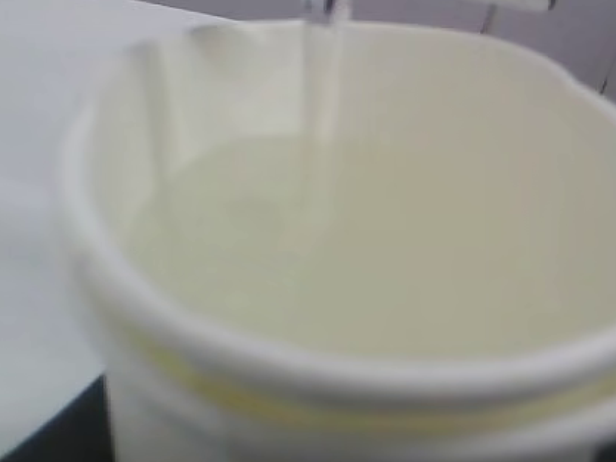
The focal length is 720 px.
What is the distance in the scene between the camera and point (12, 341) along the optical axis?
0.710 ft

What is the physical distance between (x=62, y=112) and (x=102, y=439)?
0.291 meters

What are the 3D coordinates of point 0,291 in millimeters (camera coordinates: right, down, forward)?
(-98, 19, 234)

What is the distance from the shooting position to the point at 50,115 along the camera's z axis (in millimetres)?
338

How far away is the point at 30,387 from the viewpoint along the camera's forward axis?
0.663 feet

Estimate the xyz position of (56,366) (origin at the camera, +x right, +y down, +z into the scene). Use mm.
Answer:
(-71, 38, 209)

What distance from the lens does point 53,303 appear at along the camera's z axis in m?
0.232

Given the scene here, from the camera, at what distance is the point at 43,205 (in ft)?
0.910

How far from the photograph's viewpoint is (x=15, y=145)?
311mm

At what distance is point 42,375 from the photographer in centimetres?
20.6

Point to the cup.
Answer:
(386, 385)

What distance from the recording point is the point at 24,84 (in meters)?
0.360
